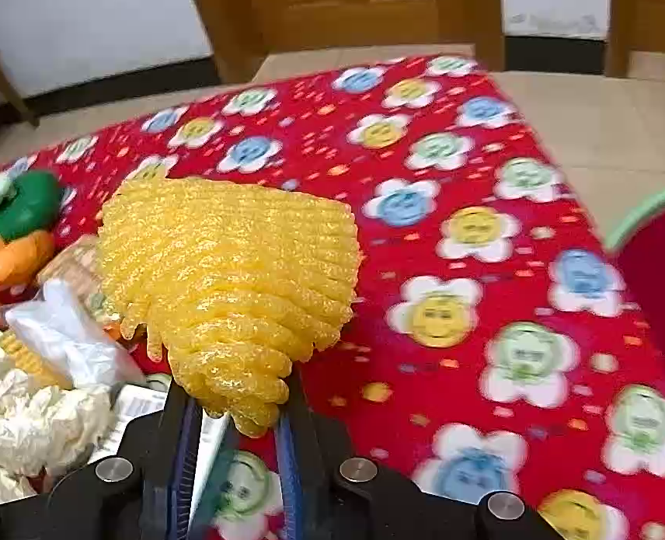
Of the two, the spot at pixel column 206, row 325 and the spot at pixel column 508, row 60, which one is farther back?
The spot at pixel column 508, row 60
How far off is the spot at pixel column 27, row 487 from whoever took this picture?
14.0 cm
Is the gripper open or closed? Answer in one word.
closed
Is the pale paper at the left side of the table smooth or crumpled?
crumpled
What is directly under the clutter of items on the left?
a red flower-patterned cloth
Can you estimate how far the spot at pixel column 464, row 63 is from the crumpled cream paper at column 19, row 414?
37.1 cm
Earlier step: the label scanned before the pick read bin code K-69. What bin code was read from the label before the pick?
K-69
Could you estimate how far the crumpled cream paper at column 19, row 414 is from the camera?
14.0 cm
